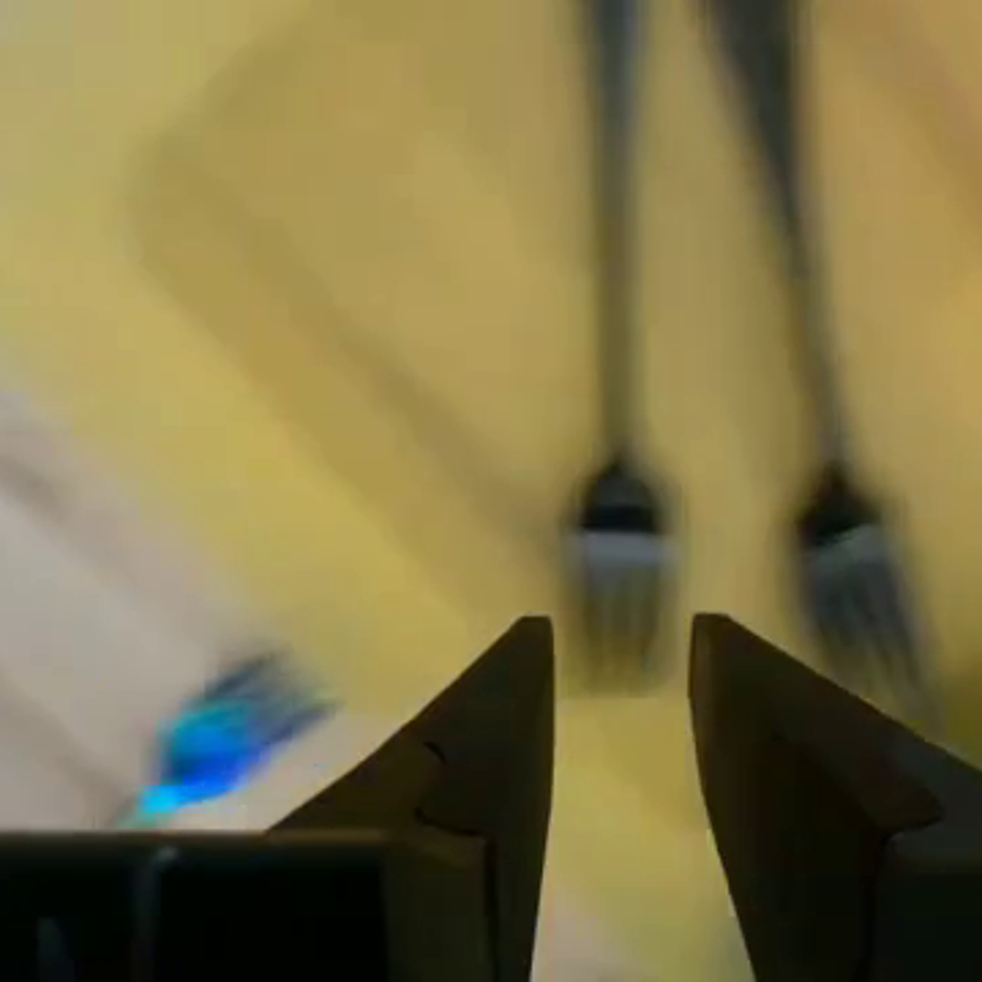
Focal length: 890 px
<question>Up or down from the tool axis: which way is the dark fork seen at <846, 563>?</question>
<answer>You'd move down.</answer>
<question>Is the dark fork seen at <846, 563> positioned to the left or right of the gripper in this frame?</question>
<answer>Right for the dark fork seen at <846, 563>.</answer>
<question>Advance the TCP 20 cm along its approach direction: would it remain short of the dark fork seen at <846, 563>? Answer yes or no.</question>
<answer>no</answer>
